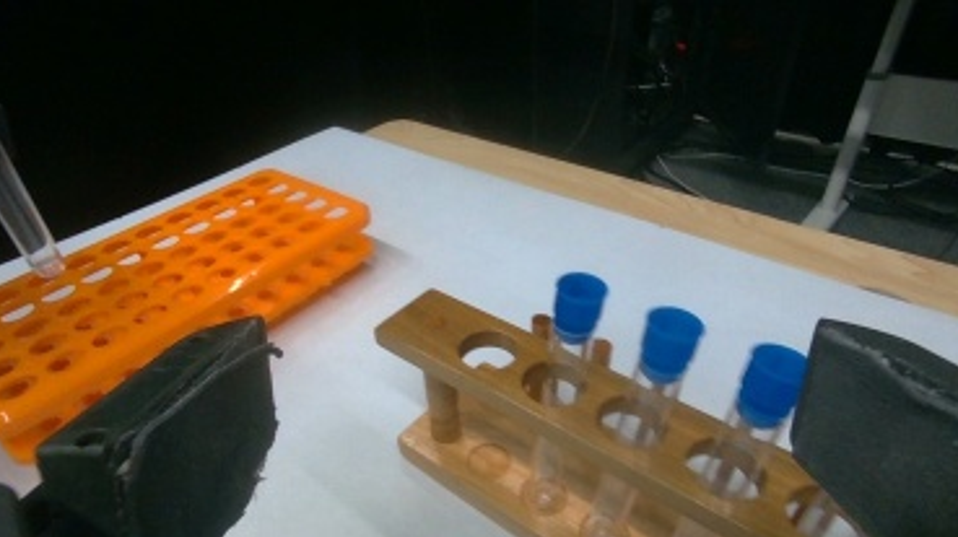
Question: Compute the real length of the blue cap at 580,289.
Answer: 2.2 centimeters.

